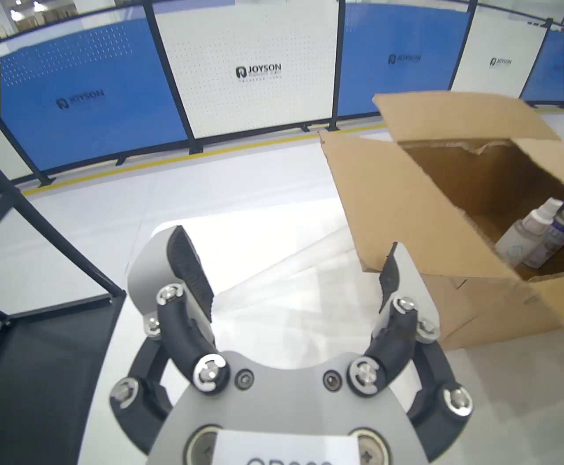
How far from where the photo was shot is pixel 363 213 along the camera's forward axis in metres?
0.174

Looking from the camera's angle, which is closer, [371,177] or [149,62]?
[371,177]

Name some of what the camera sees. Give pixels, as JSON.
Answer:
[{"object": "clear spray bottle", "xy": [524, 234]}]

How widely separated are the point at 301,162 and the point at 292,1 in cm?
122.1

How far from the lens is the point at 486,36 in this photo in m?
1.847

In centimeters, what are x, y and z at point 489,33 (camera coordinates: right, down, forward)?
(211.1, -206.0, 182.7)

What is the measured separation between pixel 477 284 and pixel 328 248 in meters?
0.224

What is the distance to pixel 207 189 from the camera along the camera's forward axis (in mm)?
1623

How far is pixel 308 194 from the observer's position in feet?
4.976

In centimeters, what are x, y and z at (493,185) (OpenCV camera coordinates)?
(35.7, -8.0, 33.9)

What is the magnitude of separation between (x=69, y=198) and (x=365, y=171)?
235.4cm

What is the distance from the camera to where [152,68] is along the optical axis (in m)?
1.549

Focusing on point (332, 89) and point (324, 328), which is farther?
point (332, 89)

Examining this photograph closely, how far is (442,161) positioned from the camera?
0.308 metres

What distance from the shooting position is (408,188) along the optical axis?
209mm

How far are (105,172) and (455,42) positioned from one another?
3.639m

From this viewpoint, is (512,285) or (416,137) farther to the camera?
(416,137)

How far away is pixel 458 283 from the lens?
18.5cm
